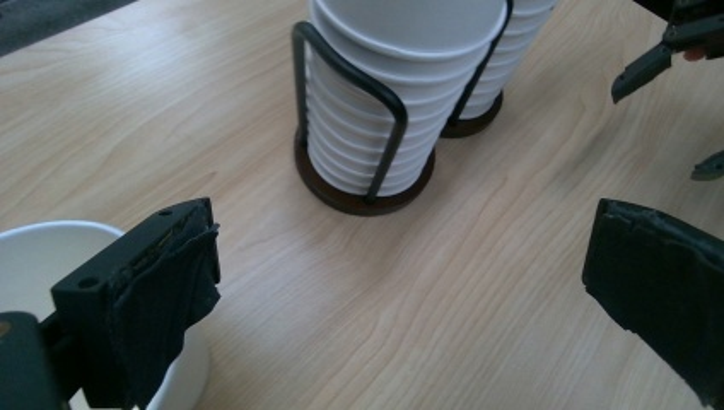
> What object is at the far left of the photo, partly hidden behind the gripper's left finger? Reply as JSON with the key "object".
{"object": "white round container, like a cup or bowl"}
> Find how much deeper the point near (52, 257) is than the surface at (118, 245) in this image. In centimeters, please. Just the number.
6.4
> how far is the point near (52, 257) from the surface at (456, 192) in real life
In centimeters, please. Just the number.
24.1
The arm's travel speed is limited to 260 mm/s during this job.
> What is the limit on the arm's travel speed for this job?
The arm's travel speed is limited to 260 mm/s.
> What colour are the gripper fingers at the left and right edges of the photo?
The gripper fingers are black.
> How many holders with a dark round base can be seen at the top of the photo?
There are two holders with a dark round base.
